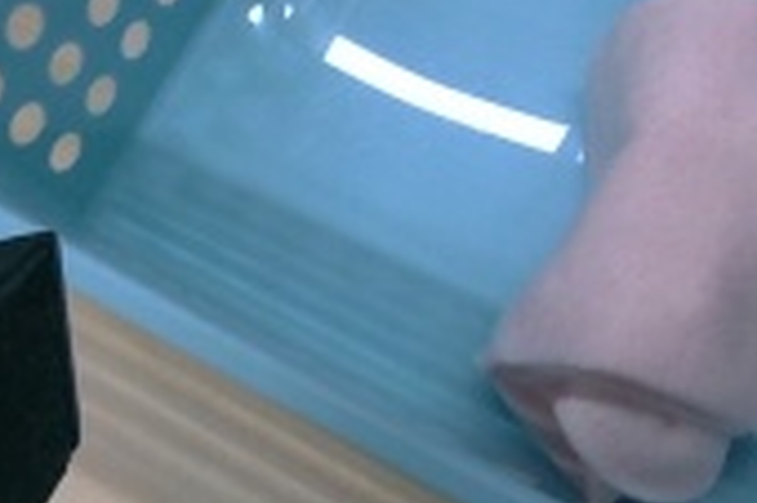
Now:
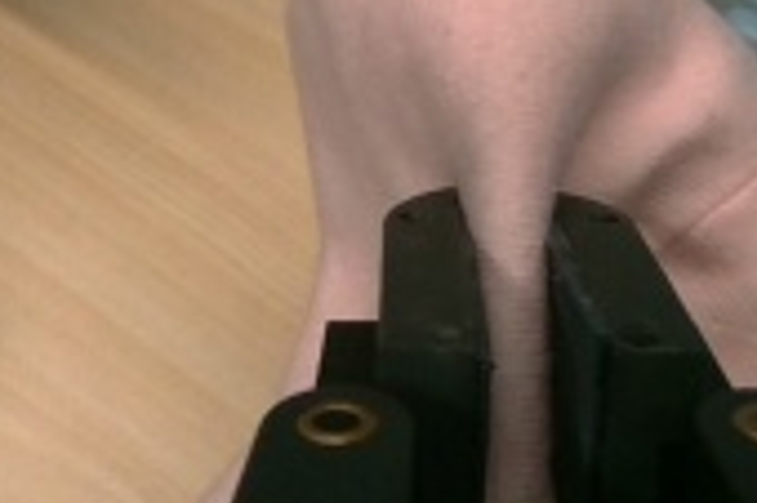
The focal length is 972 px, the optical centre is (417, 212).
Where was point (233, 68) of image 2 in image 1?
out of view
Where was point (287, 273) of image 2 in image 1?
out of view
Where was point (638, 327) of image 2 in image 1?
on the gripper
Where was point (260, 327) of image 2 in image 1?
out of view
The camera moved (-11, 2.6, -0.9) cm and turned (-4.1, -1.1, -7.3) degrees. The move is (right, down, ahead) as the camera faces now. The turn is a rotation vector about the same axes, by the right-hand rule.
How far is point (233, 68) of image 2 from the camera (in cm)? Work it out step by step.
In image 1: out of view, so can't triangulate
Estimated depth: about 25.1 cm
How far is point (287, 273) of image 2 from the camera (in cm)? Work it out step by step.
In image 1: out of view, so can't triangulate
Estimated depth: about 23.6 cm
